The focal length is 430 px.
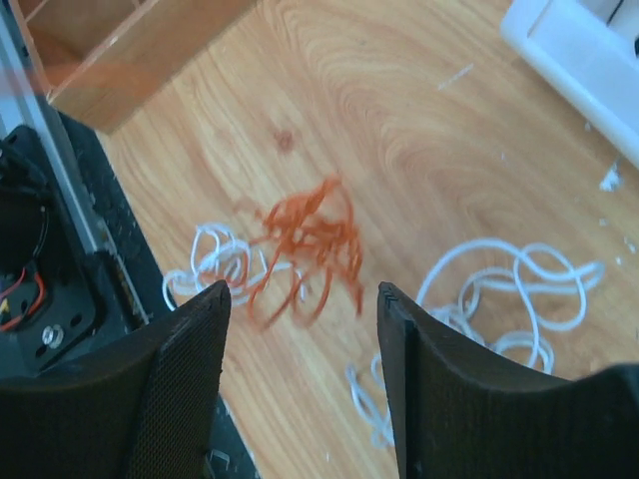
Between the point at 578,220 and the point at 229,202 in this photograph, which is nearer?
the point at 578,220

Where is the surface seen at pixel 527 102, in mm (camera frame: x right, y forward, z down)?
(106, 216, -70)

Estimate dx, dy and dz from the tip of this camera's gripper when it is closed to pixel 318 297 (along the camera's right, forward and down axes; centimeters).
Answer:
(0.4, 8.6, 1.3)

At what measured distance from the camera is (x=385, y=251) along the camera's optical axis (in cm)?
22.7

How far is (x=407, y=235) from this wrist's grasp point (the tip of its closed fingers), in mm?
93

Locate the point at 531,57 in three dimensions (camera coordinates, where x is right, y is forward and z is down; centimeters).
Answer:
(9.6, 19.1, -8.2)

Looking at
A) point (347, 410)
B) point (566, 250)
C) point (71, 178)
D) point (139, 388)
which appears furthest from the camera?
point (71, 178)

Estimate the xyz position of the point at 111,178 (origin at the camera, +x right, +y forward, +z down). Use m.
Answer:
(-0.165, 0.339, -0.049)

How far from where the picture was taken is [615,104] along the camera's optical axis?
6.54 inches

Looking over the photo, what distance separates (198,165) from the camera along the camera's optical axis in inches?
11.33

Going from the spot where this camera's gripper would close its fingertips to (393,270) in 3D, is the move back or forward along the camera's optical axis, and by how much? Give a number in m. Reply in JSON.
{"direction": "forward", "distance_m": 0.074}

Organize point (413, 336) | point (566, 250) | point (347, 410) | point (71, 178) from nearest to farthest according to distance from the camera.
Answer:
point (413, 336) → point (566, 250) → point (347, 410) → point (71, 178)

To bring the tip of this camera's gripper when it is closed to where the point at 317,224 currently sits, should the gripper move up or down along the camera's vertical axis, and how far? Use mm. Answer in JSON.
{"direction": "up", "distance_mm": 27}

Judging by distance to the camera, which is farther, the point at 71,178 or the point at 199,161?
the point at 71,178

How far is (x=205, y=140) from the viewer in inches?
11.43

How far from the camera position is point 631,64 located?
0.523 ft

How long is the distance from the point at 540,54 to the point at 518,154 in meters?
0.047

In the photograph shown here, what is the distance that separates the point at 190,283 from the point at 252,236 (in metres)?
0.051

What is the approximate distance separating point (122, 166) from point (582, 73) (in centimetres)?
29.0

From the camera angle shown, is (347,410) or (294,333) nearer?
(347,410)

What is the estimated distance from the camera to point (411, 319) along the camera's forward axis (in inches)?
4.18

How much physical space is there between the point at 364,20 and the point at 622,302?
20.9cm

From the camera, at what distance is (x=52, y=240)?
30.7cm

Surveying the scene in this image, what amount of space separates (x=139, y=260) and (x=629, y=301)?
0.950 feet

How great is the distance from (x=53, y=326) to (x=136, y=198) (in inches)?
4.07

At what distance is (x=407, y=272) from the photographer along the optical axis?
0.220 m

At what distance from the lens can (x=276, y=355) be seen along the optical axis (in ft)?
0.776
